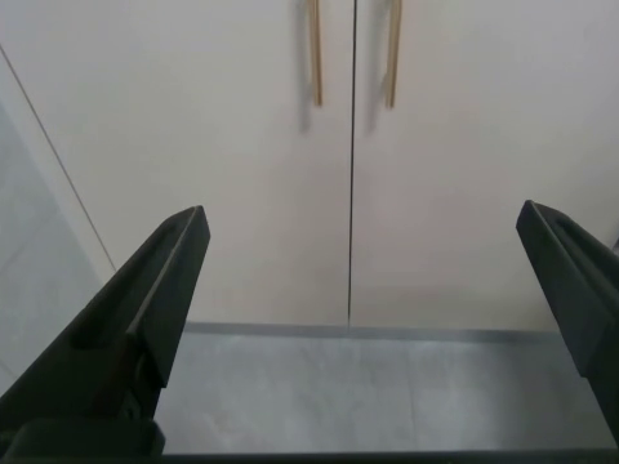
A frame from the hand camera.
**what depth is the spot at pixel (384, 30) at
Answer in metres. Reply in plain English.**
The spot at pixel (384, 30) sits about 0.377 m away.

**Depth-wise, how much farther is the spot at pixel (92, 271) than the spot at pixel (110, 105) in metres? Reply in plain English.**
Approximately 0.182 m.

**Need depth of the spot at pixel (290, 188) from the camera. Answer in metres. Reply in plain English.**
It's roughly 0.507 m from the lens.

